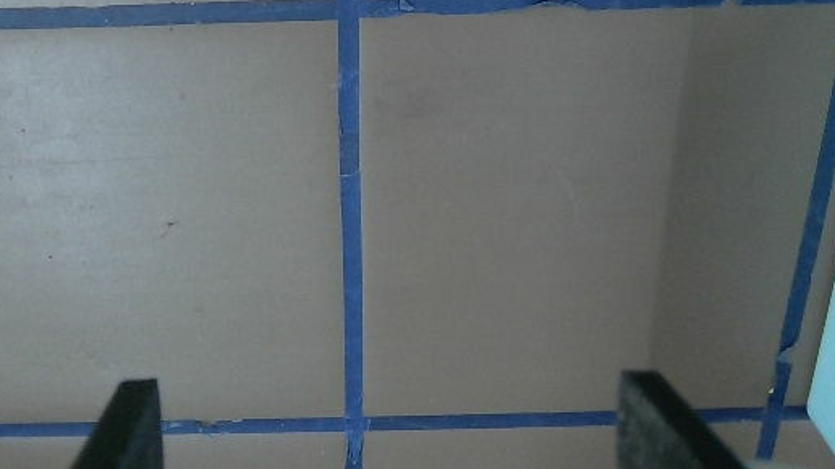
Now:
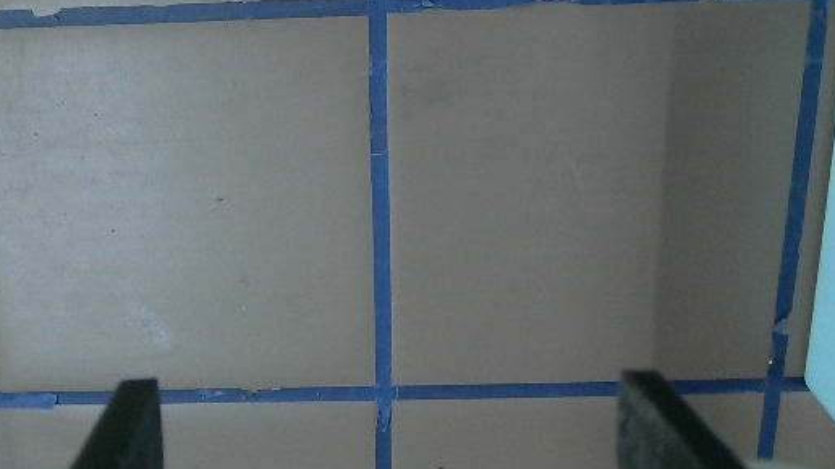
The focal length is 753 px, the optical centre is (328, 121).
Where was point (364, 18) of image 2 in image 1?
[333, 23]
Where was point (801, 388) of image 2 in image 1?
[802, 417]
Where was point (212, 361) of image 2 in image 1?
[166, 393]
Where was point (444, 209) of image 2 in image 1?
[422, 234]
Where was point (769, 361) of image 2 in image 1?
[770, 390]
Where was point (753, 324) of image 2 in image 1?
[756, 353]
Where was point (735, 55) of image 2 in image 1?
[757, 68]
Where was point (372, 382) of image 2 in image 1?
[342, 413]
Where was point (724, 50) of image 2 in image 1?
[745, 62]
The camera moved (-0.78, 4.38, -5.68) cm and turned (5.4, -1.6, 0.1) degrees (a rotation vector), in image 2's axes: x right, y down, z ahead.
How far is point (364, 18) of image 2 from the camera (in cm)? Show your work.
Same point in image 1: (333, 23)
Lens distortion: small
Without the rotation = (333, 23) rotated by (-5.4, 1.6, -0.1) degrees = (354, 94)
Shift in y = 94 − 18 = 76 px
Pixels from centre = 94 − 121 = -27 px
Depth = (focal length × move down − pixels from centre × move ahead) ÷ shift = (753 × 4.38 − (-27) × (-5.68)) ÷ 76 = (3298.14 − 153.36) ÷ 76 = 3144.78 ÷ 76 = 41.4 cm
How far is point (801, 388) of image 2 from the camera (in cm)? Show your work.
Same point in image 1: (802, 417)
Lens distortion: small
Without the rotation = (802, 417) rotated by (-5.4, 1.6, -0.1) degrees = (854, 508)
Shift in y = 508 − 388 = 120 px
Pixels from centre = 508 − 121 = 387 px
Depth = (focal length × move down − pixels from centre × move ahead) ÷ shift = (753 × 4.38 − 387 × (-5.68)) ÷ 120 = (3298.14 − (-2198.16)) ÷ 120 = 5496.3 ÷ 120 = 45.8 cm
